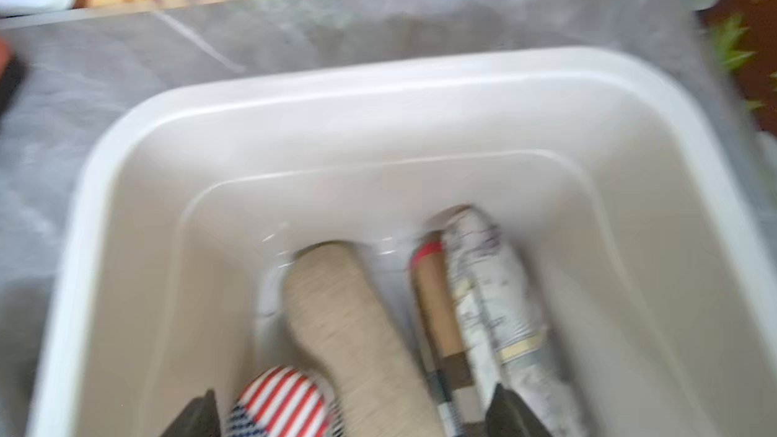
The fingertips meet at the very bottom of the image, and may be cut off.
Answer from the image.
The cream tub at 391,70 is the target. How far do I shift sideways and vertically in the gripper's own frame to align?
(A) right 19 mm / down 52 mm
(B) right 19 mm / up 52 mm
(B) right 19 mm / up 52 mm
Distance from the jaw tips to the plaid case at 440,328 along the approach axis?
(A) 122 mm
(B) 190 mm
(A) 122 mm
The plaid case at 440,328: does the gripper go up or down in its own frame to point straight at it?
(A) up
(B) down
(B) down
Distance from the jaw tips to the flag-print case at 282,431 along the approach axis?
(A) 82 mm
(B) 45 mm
(A) 82 mm
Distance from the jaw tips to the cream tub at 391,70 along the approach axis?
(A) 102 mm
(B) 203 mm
(A) 102 mm
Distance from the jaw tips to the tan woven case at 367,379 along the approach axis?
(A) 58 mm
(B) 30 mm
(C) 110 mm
(C) 110 mm
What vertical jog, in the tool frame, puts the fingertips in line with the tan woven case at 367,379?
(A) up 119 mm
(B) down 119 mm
(B) down 119 mm
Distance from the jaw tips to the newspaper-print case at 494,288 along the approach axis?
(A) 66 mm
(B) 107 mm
(B) 107 mm
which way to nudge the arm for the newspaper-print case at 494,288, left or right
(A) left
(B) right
(B) right
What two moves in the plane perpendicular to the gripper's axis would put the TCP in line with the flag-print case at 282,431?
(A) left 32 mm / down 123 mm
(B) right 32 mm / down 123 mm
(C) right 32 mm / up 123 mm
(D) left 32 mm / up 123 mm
(A) left 32 mm / down 123 mm
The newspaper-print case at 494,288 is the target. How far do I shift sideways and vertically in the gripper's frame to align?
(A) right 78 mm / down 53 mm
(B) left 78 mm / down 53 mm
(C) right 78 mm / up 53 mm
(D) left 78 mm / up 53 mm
(A) right 78 mm / down 53 mm
